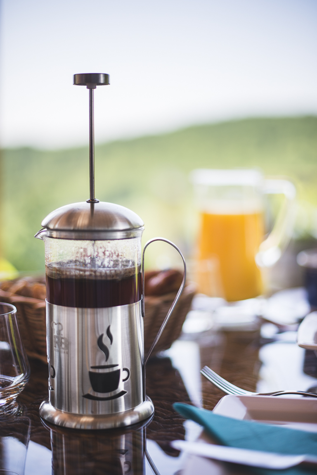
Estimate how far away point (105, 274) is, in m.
0.498
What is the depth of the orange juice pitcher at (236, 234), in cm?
110.6
